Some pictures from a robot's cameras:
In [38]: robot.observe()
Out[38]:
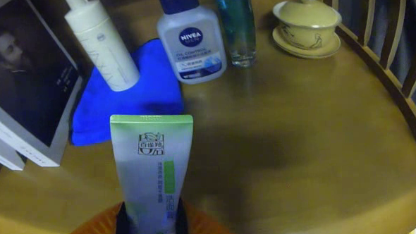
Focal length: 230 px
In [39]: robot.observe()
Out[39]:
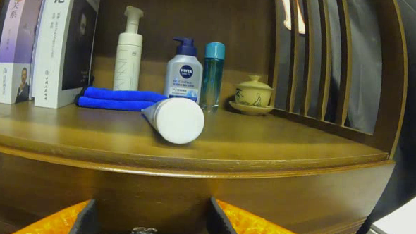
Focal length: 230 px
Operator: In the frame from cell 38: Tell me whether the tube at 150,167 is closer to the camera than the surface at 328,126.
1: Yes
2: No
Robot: 1
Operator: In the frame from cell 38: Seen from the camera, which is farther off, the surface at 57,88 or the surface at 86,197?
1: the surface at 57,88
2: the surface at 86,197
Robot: 1
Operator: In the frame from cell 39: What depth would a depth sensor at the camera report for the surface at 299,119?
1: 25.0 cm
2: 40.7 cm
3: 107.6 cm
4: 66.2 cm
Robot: 2
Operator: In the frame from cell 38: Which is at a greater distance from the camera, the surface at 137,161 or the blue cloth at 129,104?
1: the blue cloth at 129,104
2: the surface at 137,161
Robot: 1
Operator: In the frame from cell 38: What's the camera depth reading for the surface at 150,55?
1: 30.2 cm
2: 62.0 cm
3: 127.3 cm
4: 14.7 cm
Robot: 1
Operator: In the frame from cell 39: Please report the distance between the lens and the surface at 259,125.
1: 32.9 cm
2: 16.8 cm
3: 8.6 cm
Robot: 1
